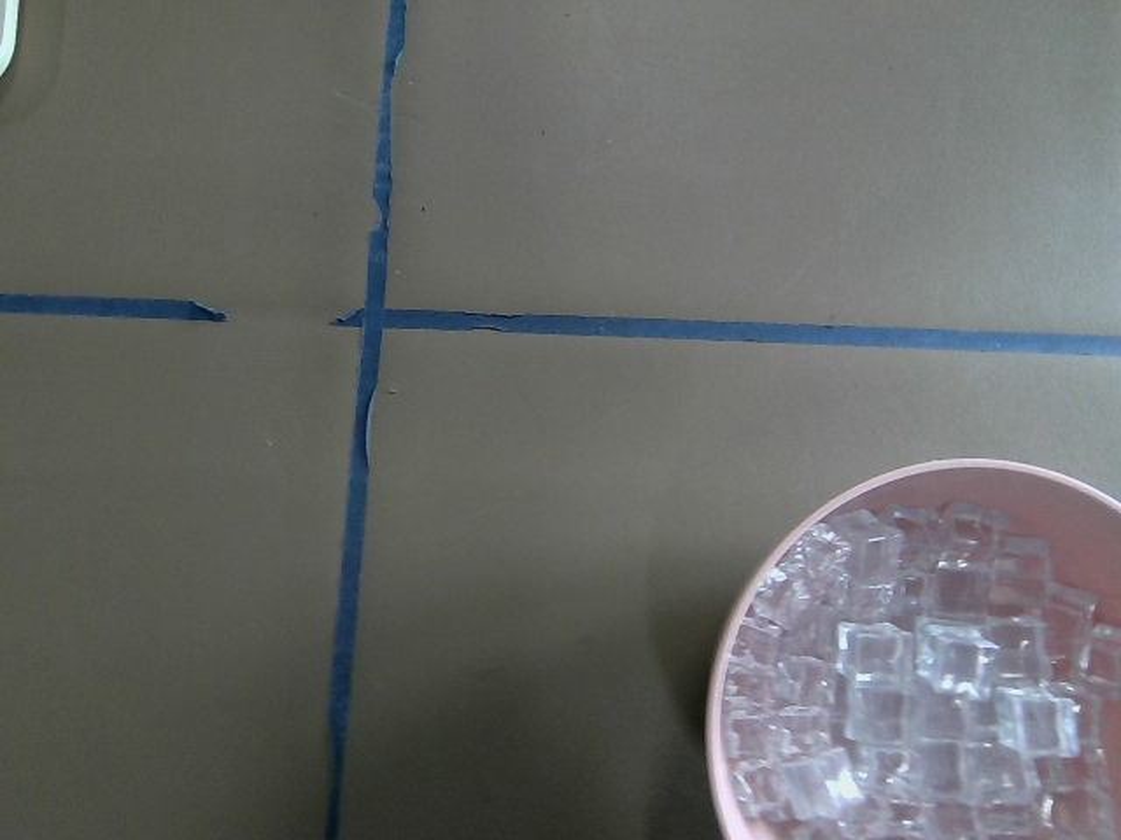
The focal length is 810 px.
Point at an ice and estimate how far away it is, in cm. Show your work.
Location: (955, 655)
Edges: (916, 653), (991, 664)
Apparent size = √((991 - 916)² + (664 - 653)²) = 76 px
True size ≈ 3.2 cm
Depth = focal length · true size / apparent size = 810 · 3.2 / 76 = 34.1 cm
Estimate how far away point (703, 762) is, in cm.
38.6
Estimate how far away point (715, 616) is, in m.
0.40
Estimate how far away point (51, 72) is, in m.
0.42
